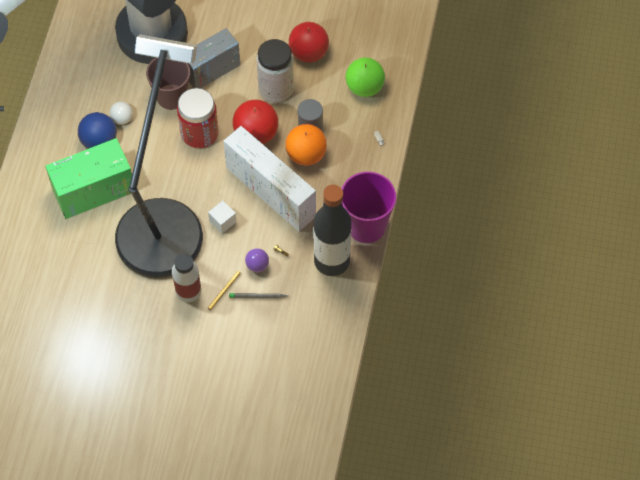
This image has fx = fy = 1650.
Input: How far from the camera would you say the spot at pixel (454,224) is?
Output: 3.6 m
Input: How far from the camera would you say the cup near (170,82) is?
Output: 2.9 m
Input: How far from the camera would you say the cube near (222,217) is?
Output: 2.7 m
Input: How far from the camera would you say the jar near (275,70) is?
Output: 2.8 m
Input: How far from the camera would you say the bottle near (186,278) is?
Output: 2.6 m
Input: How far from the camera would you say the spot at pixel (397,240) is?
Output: 3.6 m
